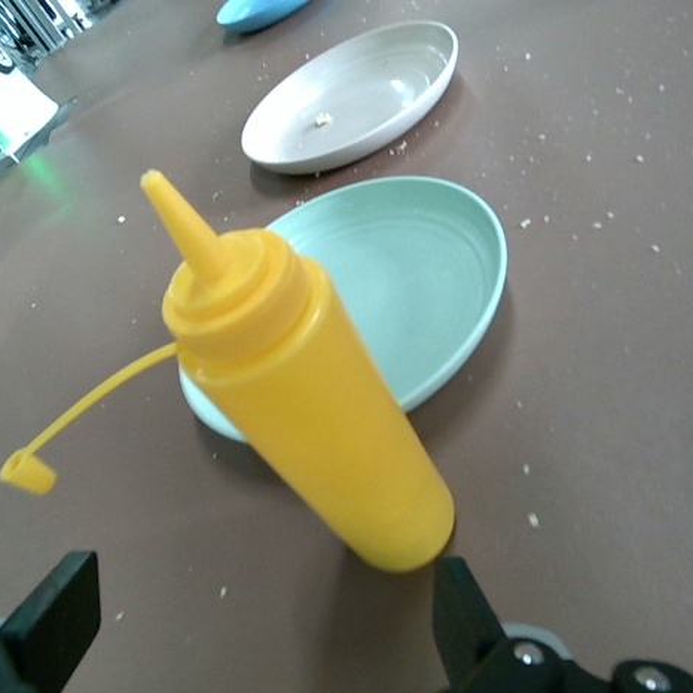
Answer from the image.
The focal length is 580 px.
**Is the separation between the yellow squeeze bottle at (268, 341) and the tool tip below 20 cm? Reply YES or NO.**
YES

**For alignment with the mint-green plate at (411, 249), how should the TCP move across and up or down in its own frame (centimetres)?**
Right 7.4 cm, up 10.4 cm

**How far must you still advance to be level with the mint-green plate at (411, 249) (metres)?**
0.197 m

